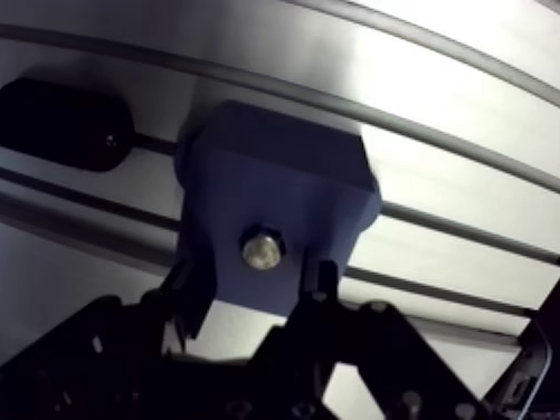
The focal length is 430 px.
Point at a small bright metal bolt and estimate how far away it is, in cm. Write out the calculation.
Pixel: (262, 249)
Opposite edges: (241, 251), (281, 251)
Size in pixels = 281 - 241 = 40 px
Physical size ~ 1.6 cm
Depth = focal length * physical size / size in pixels = 430 * 1.6 / 40 = 17.2 cm
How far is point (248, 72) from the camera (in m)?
0.218
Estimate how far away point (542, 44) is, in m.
0.203
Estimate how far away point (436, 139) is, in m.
0.239
